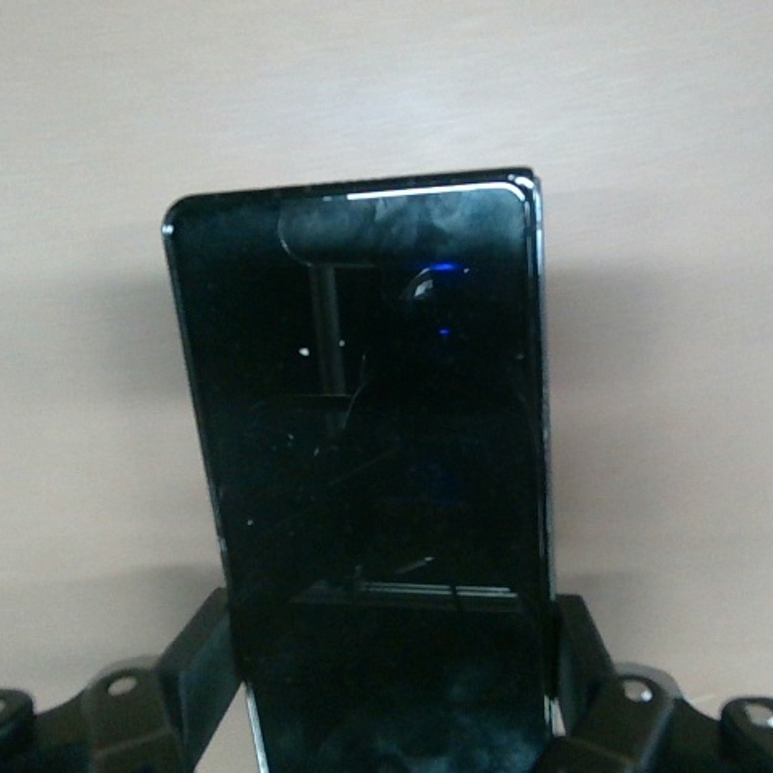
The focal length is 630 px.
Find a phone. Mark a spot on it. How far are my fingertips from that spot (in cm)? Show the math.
Where the fingertips would meet: pixel (404, 615), depth ≈ 16.4 cm
Phone: pixel (361, 318), depth ≈ 11.6 cm
Forward = object depth − fingertip depth = 11.6 − 16.4 = -4.8 cm
Right of the fingertips ≈ -0.5 cm
Down from the fingertips ≈ -7.3 cm
Distance = √(forward² + right² + down²) = √((-4.8)² + (-0.5)² + (-7.3)²) = 8.8 cm
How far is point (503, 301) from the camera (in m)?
0.115
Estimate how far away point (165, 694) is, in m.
0.113
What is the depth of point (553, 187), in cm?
14.4
